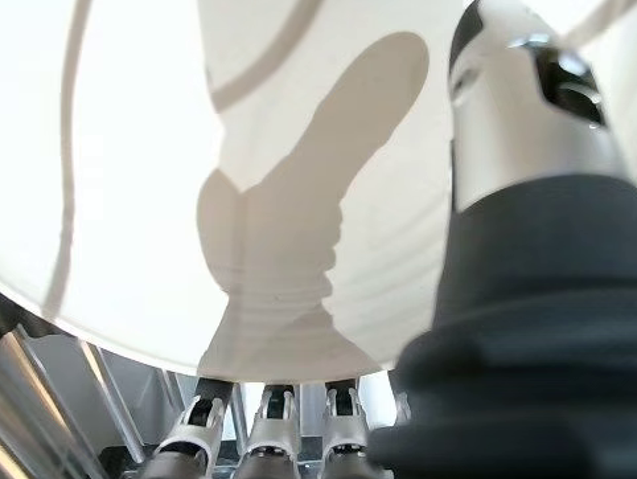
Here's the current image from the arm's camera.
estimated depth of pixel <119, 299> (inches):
4.6
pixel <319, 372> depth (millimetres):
127
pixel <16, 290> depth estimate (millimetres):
108
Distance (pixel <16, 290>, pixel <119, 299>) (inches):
1.0
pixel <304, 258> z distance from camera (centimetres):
13.4
